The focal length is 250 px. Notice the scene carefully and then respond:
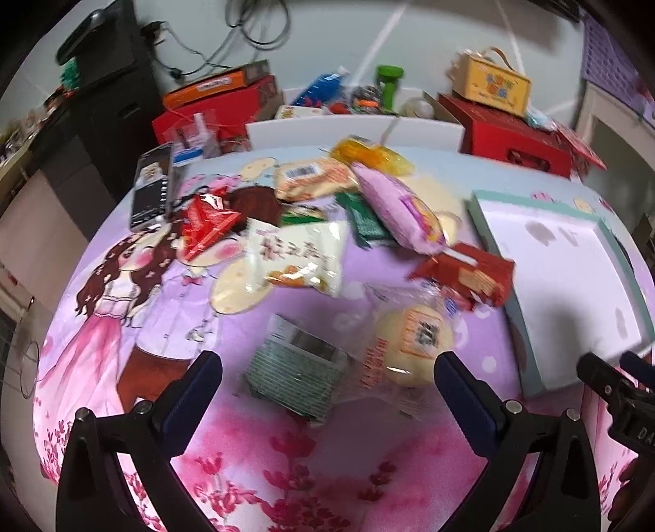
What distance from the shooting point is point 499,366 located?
0.530 ft

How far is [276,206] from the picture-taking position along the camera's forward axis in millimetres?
286

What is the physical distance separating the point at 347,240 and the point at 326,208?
56mm

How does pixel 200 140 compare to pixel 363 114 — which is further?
pixel 363 114

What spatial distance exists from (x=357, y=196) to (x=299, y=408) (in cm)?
20.9

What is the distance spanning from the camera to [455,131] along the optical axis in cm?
35.8

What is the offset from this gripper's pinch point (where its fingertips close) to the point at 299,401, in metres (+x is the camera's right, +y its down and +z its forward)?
(-0.016, 0.040, 0.014)

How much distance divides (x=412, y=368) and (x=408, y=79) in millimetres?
738

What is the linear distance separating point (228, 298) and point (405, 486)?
209 mm

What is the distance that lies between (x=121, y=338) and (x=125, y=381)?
5.1 cm

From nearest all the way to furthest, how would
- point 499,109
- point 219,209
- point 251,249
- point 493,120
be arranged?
1. point 251,249
2. point 219,209
3. point 493,120
4. point 499,109

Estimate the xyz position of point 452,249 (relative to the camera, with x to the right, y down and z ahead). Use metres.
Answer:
(0.106, -0.027, 0.191)

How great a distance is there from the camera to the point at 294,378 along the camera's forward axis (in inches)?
5.93

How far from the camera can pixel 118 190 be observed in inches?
16.74

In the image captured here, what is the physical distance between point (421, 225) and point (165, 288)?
9.92 inches

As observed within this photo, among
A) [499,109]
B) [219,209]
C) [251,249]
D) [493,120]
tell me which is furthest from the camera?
[499,109]

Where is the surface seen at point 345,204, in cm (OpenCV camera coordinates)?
(2.1, -8.1, 25.9)

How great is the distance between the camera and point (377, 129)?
382mm

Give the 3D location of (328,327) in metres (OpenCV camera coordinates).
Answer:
(0.001, 0.037, 0.197)

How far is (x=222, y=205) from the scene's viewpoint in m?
0.257

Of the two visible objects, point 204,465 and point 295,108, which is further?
point 295,108

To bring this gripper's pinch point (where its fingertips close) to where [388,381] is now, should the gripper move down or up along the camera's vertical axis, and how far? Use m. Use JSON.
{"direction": "down", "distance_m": 0.024}

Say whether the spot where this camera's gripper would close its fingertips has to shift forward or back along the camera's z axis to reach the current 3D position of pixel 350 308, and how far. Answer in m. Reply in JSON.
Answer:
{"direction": "forward", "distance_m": 0.074}

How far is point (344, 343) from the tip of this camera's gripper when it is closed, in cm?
6.1

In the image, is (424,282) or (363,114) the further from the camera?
(363,114)

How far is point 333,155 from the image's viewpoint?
0.302 meters

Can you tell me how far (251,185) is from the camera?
318 mm
